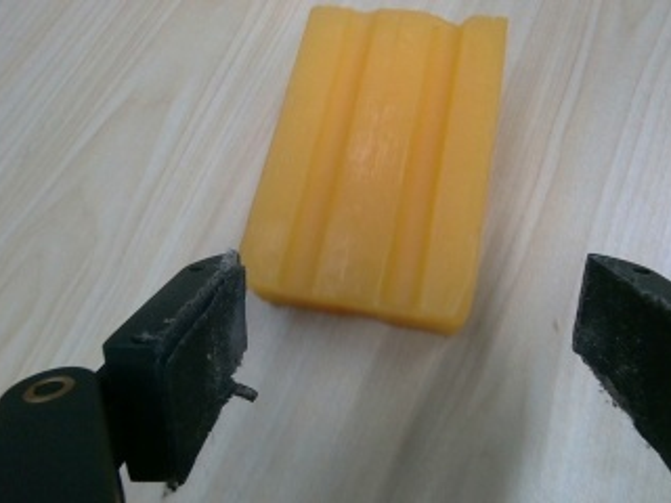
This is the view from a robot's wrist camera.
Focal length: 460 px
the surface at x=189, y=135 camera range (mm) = 195
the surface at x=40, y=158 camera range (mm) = 206
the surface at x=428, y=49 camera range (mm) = 151
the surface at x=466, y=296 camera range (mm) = 125
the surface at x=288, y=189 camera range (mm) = 143
